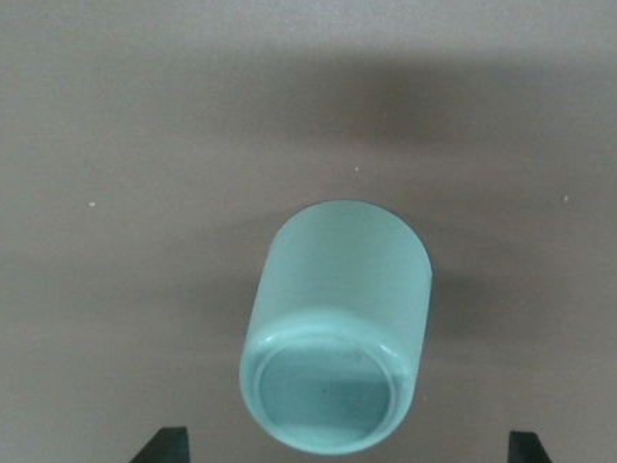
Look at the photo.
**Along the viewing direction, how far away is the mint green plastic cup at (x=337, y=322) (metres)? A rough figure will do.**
0.17 metres

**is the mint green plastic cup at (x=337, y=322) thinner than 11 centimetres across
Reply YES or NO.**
YES

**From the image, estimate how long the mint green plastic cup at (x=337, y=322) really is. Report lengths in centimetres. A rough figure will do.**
10 centimetres

